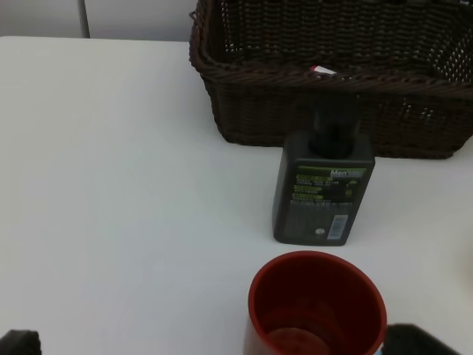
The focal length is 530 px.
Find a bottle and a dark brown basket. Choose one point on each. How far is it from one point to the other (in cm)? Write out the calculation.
Bottle: at (328, 160), depth ~ 37.1 cm
Dark brown basket: at (399, 53), depth ~ 60.6 cm
Difference in the image plane ~ 19.7 cm
Depth difference = 60.6 - 37.1 = 23.5 cm
Total distance = sqrt(difference in the image plane**2 + depth difference**2) = sqrt(19.7**2 + 23.5**2) = 30.7 cm
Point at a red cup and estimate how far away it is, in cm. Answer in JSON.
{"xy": [317, 323], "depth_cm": 38.7}
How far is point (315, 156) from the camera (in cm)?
37.3
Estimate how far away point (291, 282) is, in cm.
36.3
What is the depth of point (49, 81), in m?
0.60
